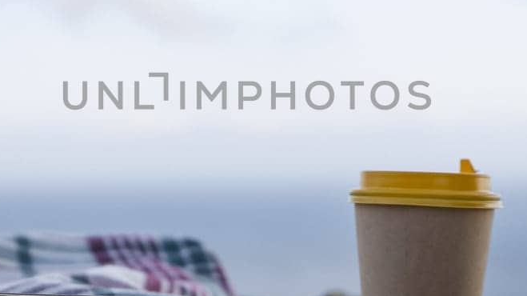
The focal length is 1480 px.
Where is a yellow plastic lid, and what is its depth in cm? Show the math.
Pixel: (427, 189)
Edge pixels: (352, 190), (500, 197)
Span in pixels = √((500 − 352)² + (197 − 190)²) = 148 px
Physical span ≈ 8.8 cm
Distance = focal length × physical span / span in pixels = 1480 × 8.8 / 148 = 88.0 cm
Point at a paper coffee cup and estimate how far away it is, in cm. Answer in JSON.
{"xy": [422, 257], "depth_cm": 87.7}
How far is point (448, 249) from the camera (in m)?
0.876
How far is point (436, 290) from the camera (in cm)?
88.2
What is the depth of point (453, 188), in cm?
87.6
